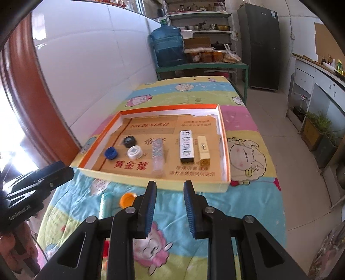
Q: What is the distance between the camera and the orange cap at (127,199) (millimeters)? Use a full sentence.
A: In this image, the depth of the orange cap at (127,199) is roughly 200 mm.
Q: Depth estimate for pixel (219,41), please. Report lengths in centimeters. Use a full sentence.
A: In this image, the depth of pixel (219,41) is roughly 156.0 cm.
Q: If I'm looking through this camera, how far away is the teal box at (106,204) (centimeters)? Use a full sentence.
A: The teal box at (106,204) is at a depth of 19.6 cm.
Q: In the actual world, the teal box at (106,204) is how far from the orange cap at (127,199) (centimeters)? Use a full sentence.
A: The estimated distance from the orange cap at (127,199) to the teal box at (106,204) is 4.3 cm.
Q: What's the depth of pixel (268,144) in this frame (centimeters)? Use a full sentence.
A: Seen from the camera, pixel (268,144) lies at a depth of 88.0 cm.
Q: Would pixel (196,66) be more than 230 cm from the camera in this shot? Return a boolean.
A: false
